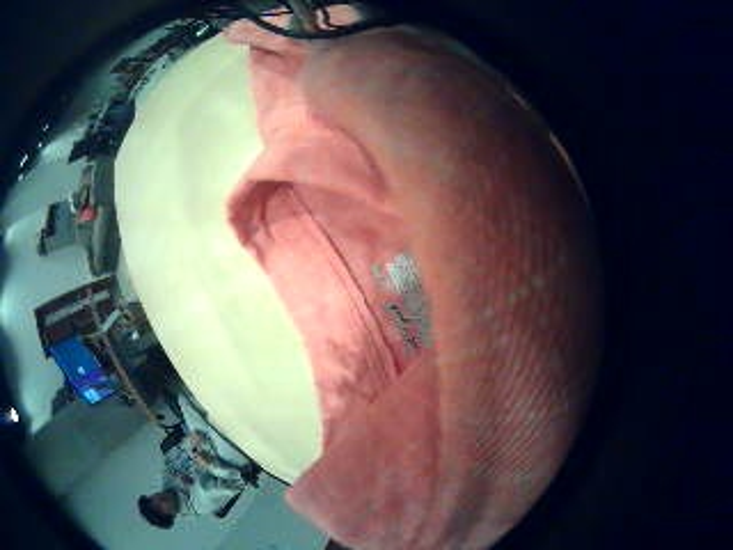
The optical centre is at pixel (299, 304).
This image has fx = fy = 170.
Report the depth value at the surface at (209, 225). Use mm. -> The camera sees the surface at (209, 225) at a depth of 97 mm.
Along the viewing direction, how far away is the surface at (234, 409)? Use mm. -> Relative to the camera, the surface at (234, 409) sits at a depth of 171 mm.
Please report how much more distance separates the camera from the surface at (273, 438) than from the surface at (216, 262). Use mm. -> The surface at (273, 438) is farther from the camera than the surface at (216, 262) by 60 mm.
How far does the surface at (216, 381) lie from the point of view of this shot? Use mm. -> The distance between the lens and the surface at (216, 381) is 162 mm.
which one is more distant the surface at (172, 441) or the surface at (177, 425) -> Of the pair the surface at (172, 441) and the surface at (177, 425), the one farther out is the surface at (177, 425).
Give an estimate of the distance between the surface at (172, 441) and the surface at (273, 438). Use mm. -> A straight line from the surface at (172, 441) to the surface at (273, 438) would be 1929 mm long.
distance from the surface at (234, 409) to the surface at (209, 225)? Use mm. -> The distance of the surface at (234, 409) from the surface at (209, 225) is about 187 mm.
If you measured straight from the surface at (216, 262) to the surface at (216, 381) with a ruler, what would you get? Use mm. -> The distance separating the surface at (216, 262) and the surface at (216, 381) is roughly 128 mm.
